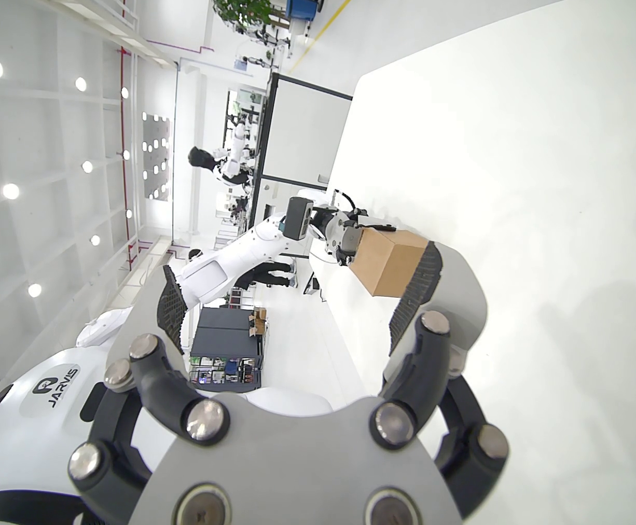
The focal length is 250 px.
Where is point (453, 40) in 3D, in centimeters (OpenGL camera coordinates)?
(20.8, 33.8, -34.1)

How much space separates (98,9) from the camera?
11.355ft

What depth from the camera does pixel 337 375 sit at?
2.084 metres

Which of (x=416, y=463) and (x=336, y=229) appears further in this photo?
(x=336, y=229)

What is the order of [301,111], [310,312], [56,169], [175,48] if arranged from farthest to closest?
[175,48], [56,169], [310,312], [301,111]

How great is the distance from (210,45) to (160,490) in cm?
802.7

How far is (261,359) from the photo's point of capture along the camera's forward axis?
14.343 ft

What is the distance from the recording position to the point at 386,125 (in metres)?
0.514

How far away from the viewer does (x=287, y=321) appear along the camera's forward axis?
145.02 inches

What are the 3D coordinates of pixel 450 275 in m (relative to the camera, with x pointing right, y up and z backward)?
(0.044, -0.004, -0.084)

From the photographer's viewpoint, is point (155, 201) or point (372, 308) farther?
point (155, 201)

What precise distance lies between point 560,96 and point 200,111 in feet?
24.854

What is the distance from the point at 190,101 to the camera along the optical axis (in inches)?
228.90

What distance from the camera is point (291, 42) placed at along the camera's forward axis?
4284mm

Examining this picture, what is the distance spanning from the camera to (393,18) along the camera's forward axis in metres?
1.758

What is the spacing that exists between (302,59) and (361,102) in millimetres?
4677

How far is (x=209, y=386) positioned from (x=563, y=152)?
478.6 centimetres

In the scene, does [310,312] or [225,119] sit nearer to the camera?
[310,312]

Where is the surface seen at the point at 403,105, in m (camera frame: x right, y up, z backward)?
(0.166, 0.305, -0.460)

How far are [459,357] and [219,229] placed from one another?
708.4 centimetres

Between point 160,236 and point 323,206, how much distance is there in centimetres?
758.7

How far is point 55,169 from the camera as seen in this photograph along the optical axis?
398.3 cm

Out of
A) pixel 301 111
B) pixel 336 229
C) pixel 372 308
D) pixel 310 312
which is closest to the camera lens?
pixel 336 229
